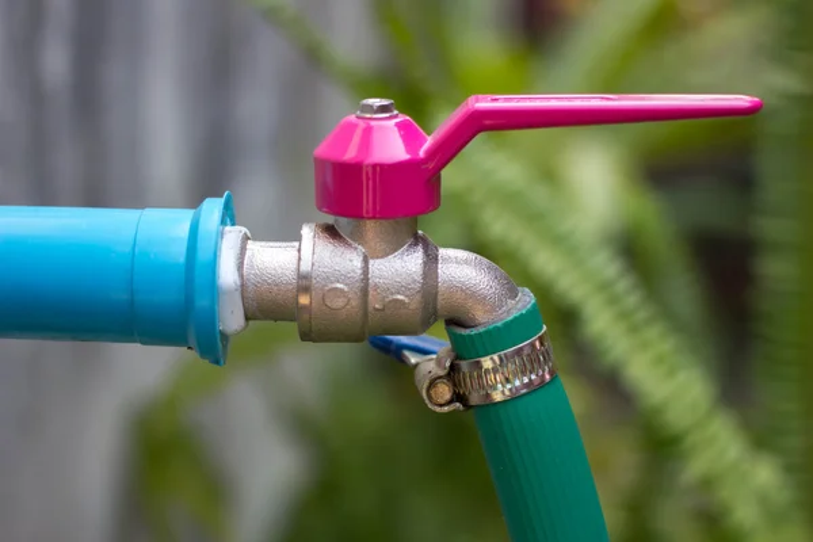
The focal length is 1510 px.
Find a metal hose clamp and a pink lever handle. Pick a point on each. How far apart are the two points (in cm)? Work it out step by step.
Metal hose clamp: at (481, 374), depth: about 27.7 cm
Pink lever handle: at (415, 160), depth: about 27.0 cm
Difference across the image: about 4.1 cm
Depth difference = 27.7 - 27.0 = 0.7 cm
Distance = sqrt(difference across the image^2 + depth difference^2) = sqrt(4.1^2 + 0.7^2) = 4.2 cm
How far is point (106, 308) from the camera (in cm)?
26.5
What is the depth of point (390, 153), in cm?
26.9
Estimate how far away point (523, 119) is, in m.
0.267
